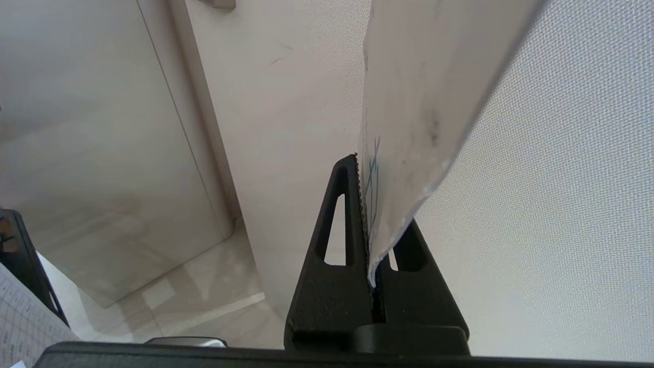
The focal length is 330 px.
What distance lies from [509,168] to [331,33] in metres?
0.154

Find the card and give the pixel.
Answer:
[409,101]

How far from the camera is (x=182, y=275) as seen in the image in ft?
3.497

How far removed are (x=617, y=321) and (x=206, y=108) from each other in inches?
33.78

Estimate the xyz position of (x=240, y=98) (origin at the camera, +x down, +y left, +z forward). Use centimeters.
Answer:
(-10.7, 10.8, 41.3)

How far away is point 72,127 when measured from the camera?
0.666 m

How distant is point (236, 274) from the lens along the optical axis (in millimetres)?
1063

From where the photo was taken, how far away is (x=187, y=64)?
0.757m

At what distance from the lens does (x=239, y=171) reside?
0.557 meters

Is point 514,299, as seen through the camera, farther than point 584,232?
Yes

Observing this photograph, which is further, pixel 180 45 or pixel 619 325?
pixel 180 45

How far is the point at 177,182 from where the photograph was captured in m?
0.905

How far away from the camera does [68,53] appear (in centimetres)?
60.0

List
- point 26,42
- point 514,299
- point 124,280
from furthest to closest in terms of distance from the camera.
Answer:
point 124,280 > point 26,42 > point 514,299

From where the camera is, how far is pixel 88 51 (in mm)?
620

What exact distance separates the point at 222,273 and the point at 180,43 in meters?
0.689

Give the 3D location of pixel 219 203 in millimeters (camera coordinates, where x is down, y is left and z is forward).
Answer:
(60, 345, 1055)

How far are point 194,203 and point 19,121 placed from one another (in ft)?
1.481
